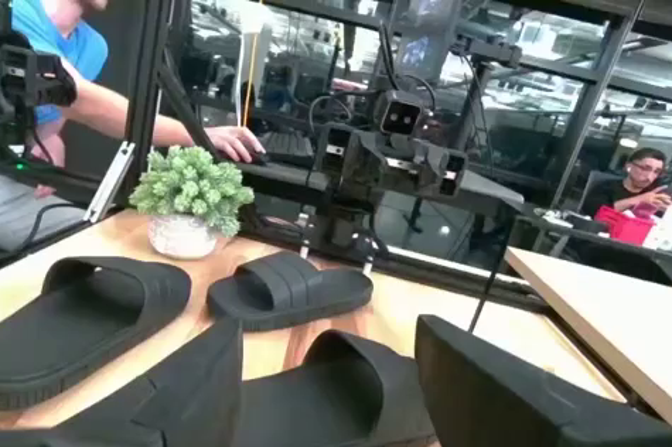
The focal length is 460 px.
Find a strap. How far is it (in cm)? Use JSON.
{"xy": [280, 273], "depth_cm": 52.1}
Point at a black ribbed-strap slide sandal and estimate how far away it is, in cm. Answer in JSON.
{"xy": [331, 415], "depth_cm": 35.2}
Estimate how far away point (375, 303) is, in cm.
64.6
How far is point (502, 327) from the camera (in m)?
0.667
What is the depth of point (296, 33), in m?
3.382
